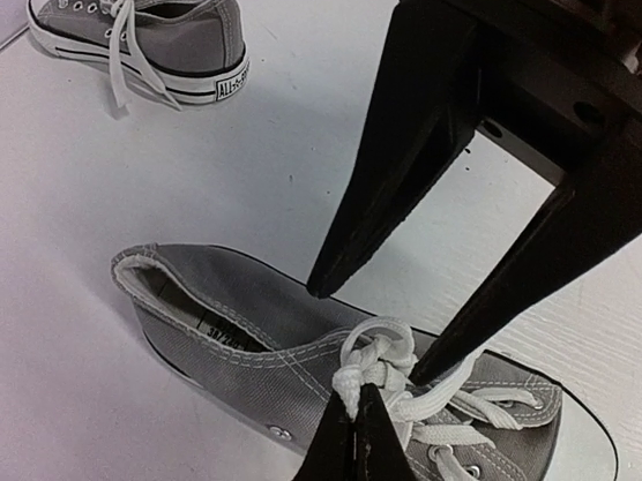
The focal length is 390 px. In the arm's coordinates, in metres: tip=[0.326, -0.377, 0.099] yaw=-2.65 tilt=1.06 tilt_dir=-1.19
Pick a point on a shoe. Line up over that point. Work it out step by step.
Shoe: at (124, 20)
Where the gripper would land: (325, 413)
Offset right in the picture ≈ -0.157 m
Offset up in the picture ≈ 0.210 m
Picture right, in the arm's axes = (cos(yaw), sin(yaw)) = (cos(-2.65), sin(-2.65)) = (-0.882, -0.472)
Picture up, in the arm's axes = (-sin(yaw), cos(yaw)) = (0.472, -0.882)
Move = offset right × picture right + offset up × picture up = -0.157 × (-0.882, -0.472) + 0.210 × (0.472, -0.882) = (0.238, -0.111) m
Goal = tip + move = (0.326, -0.377) + (0.238, -0.111) = (0.564, -0.488) m
Length of the move = √(0.238² + (-0.111)²) = 0.263 m
Lined up to begin with (within 0.02 m)? 0.263 ≥ 0.02, so no
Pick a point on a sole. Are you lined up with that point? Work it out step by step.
Sole: at (206, 89)
Where the gripper would land: (325, 413)
Offset right in the picture ≈ -0.091 m
Offset up in the picture ≈ 0.185 m
Picture right, in the arm's axes = (cos(yaw), sin(yaw)) = (cos(-2.65), sin(-2.65)) = (-0.882, -0.472)
Picture up, in the arm's axes = (-sin(yaw), cos(yaw)) = (0.472, -0.882)
Move = offset right × picture right + offset up × picture up = -0.091 × (-0.882, -0.472) + 0.185 × (0.472, -0.882) = (0.168, -0.120) m
Goal = tip + move = (0.326, -0.377) + (0.168, -0.120) = (0.494, -0.497) m
Length of the move = √(0.168² + (-0.120)²) = 0.206 m
Lined up (within 0.02 m)? 0.206 ≥ 0.02, so no
